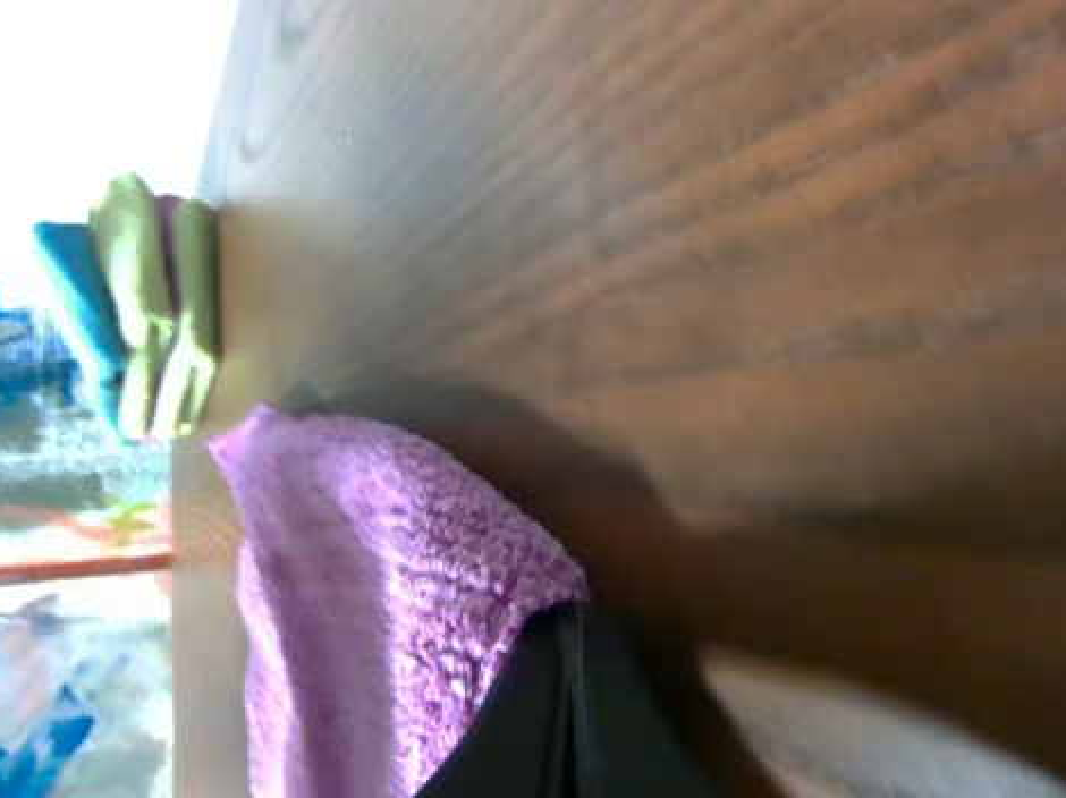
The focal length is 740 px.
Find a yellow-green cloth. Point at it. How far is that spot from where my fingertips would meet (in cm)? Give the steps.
Where the fingertips would meet: at (563, 656), depth ≈ 9.5 cm
Yellow-green cloth: at (187, 381), depth ≈ 49.5 cm
Forward = object depth - fingertip depth = 49.5 - 9.5 = 40.0 cm
Right of the fingertips ≈ -25.5 cm
Down from the fingertips ≈ -3.8 cm
Total distance = sqrt(forward^2 + right^2 + down^2) = sqrt(40.0^2 + (-25.5)^2 + (-3.8)^2) = 47.6 cm
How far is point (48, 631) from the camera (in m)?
1.015
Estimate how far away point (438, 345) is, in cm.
15.3
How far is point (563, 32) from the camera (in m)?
0.112
